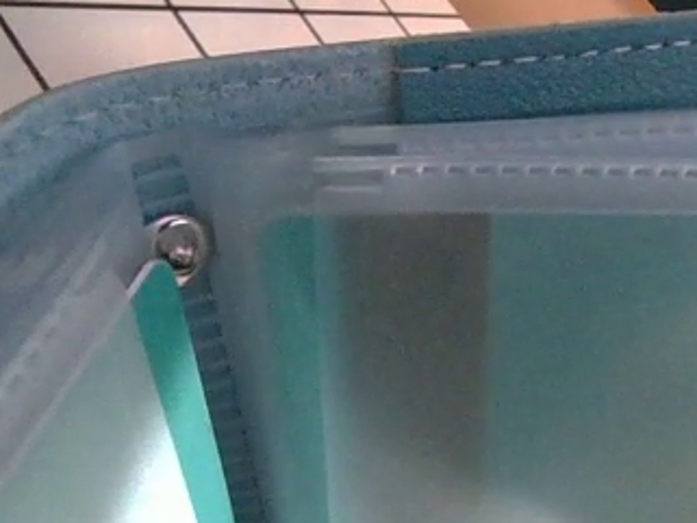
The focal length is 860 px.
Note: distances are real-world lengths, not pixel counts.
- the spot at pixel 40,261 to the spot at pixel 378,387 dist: 4 cm
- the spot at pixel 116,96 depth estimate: 9 cm
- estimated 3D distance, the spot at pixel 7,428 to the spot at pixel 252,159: 3 cm
